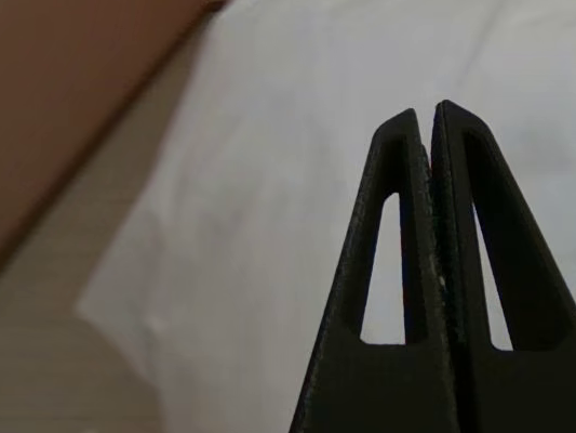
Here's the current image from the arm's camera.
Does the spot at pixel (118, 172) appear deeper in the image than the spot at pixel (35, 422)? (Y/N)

Y

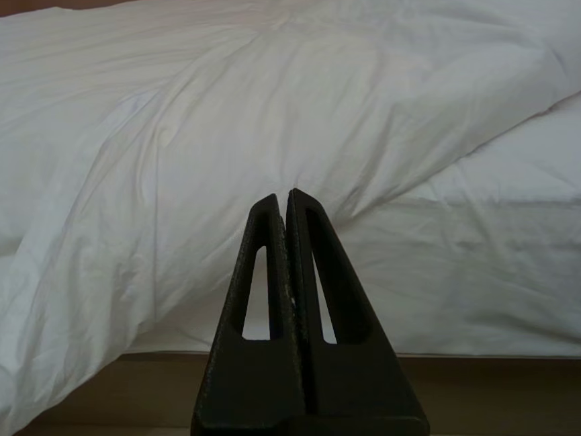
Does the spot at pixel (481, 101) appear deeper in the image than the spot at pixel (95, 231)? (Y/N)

Y

